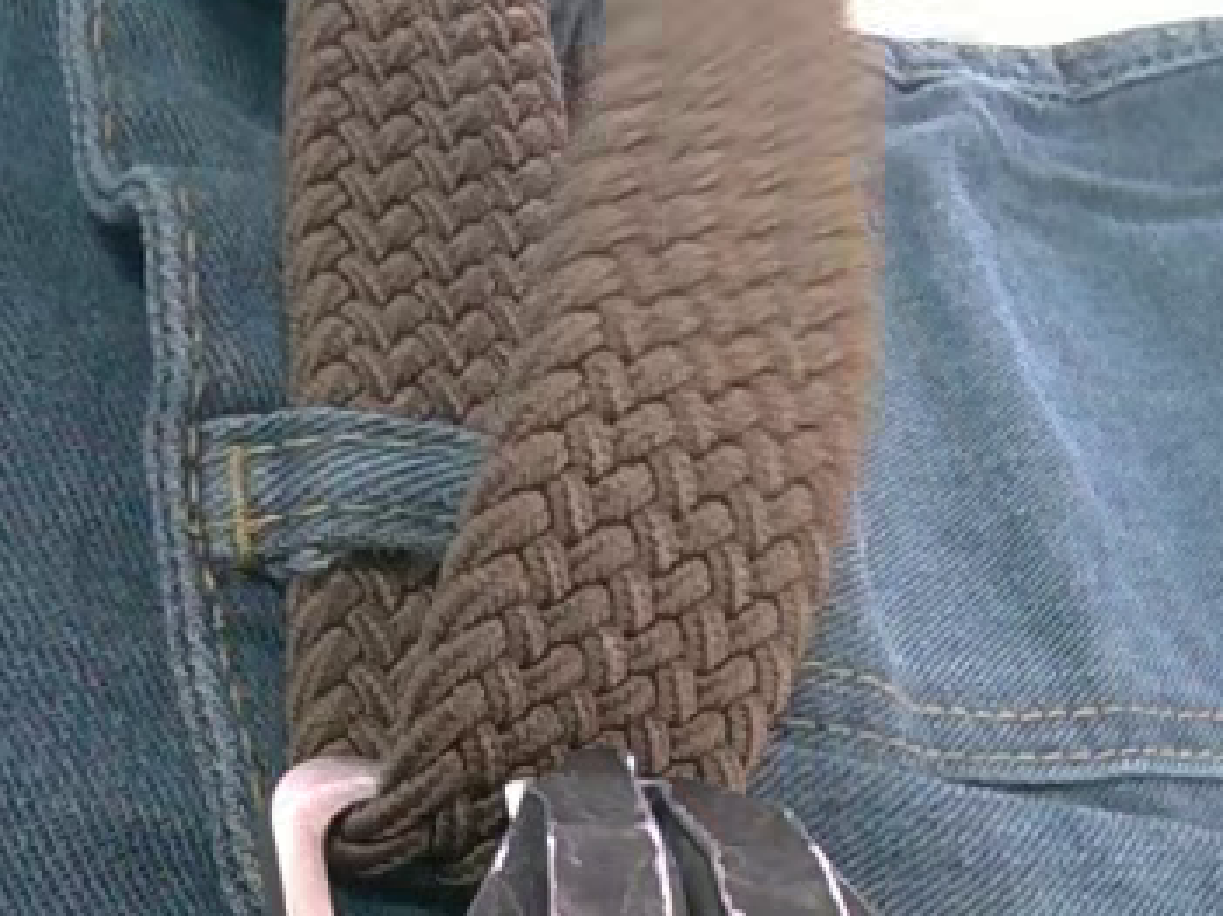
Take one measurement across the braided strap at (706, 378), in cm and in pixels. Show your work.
Real size ≈ 2.9 cm
Edges: (521, 307), (859, 437)
Size in the image = √((859 − 521)² + (437 − 307)²) = 362 px
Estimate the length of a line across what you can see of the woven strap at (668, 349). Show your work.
Real size ≈ 4.9 cm
Edges: (291, 345), (873, 352)
Size in the image = √((873 − 291)² + (352 − 345)²) = 582 px
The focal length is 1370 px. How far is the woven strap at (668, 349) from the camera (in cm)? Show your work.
Depth = focal length × real size / size in the image = 1370 × 4.9 / 582 = 11.5 cm
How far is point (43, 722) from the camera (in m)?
0.10
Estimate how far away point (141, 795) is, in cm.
10.0
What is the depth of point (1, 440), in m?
0.11
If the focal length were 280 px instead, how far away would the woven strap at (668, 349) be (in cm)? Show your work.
Depth = focal length × real size / size in the image = 280 × 4.9 / 582 = 2.4 cm
